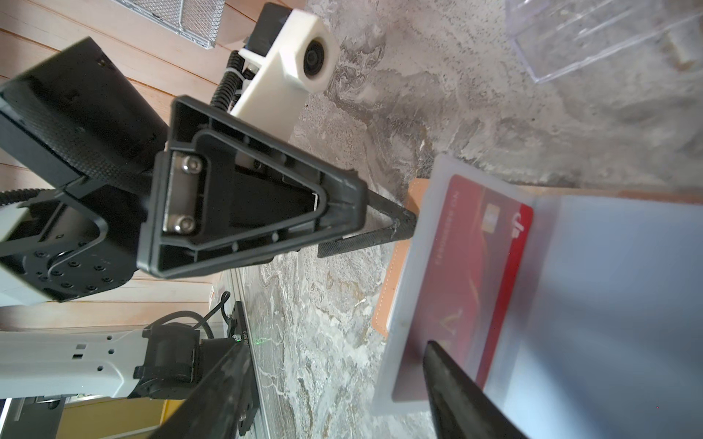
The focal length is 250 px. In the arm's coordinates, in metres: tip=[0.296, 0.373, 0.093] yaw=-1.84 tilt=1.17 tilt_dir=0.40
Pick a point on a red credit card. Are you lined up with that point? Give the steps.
Red credit card: pixel (467, 273)
Where the gripper would land if it went straight down: (454, 343)
Gap right in the picture ≈ 0.033 m
Gap up in the picture ≈ 0.030 m
Picture right, in the arm's axes = (cos(yaw), sin(yaw)) = (cos(-1.84), sin(-1.84)) = (-0.266, -0.964)
Picture up, in the arm's axes = (-sin(yaw), cos(yaw)) = (0.964, -0.266)
Move = gap right × picture right + gap up × picture up = 0.033 × (-0.266, -0.964) + 0.030 × (0.964, -0.266) = (0.020, -0.040) m
New position = tip + move = (0.296, 0.373) + (0.020, -0.040) = (0.316, 0.333) m
Length of the move = √(0.020² + (-0.040)²) = 0.045 m
Lined up (within 0.02 m)? 0.045 ≥ 0.02, so no
